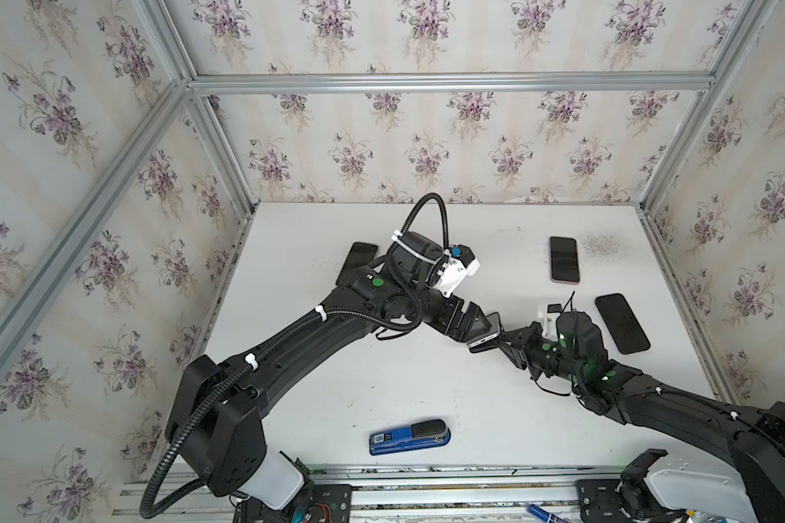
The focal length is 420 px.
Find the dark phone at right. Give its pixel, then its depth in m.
(562, 250), 1.137 m
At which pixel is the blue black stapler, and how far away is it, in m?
(424, 433), 0.781 m
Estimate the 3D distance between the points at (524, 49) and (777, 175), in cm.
58.8
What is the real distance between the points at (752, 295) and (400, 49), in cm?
95.2
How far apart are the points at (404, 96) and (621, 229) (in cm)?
70.1
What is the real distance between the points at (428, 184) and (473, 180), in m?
0.133
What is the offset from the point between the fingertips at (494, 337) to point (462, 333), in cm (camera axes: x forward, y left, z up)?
-17.2, 7.5, 4.4
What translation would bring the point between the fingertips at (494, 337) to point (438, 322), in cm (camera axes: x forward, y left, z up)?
-15.4, 11.3, 5.7
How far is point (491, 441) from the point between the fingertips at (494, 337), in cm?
20.2
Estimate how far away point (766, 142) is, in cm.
87.2
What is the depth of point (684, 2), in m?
0.888
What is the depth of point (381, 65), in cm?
100.6
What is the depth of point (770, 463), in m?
0.428
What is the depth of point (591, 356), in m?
0.664
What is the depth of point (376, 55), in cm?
99.2
